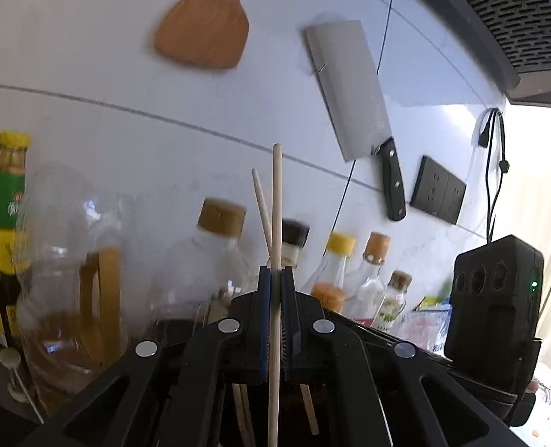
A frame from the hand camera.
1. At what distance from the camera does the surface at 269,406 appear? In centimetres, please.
11.1
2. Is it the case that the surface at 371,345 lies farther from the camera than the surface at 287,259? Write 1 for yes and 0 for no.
0
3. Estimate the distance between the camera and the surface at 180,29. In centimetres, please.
20.3
